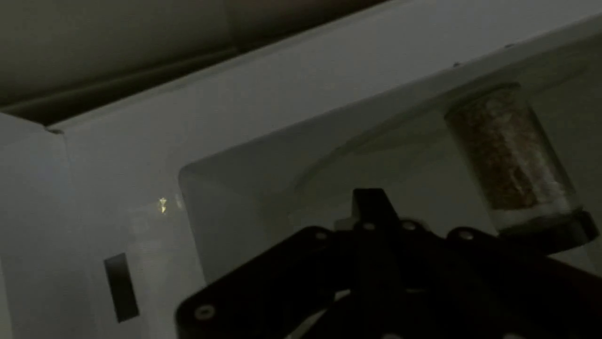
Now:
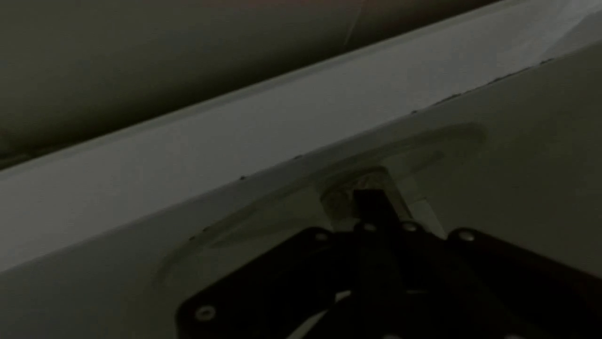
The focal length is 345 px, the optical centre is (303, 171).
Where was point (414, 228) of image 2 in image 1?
on the gripper
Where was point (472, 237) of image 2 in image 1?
on the gripper
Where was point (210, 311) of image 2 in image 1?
on the gripper
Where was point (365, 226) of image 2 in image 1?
on the gripper
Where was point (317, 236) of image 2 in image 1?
on the gripper
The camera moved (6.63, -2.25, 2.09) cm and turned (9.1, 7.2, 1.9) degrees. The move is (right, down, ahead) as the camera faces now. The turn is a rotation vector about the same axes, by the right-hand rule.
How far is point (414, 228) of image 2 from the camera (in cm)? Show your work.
Match in image 1: it moves with the camera, so can't triangulate
Estimated depth ≈ 12.7 cm
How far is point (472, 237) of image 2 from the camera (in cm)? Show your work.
Match in image 1: it moves with the camera, so can't triangulate
Estimated depth ≈ 11.8 cm
